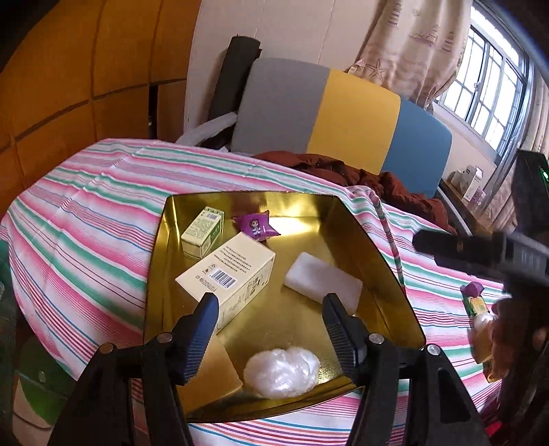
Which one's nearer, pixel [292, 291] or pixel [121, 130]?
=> pixel [292, 291]
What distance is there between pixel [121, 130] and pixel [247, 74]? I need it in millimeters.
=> 694
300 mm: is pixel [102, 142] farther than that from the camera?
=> yep
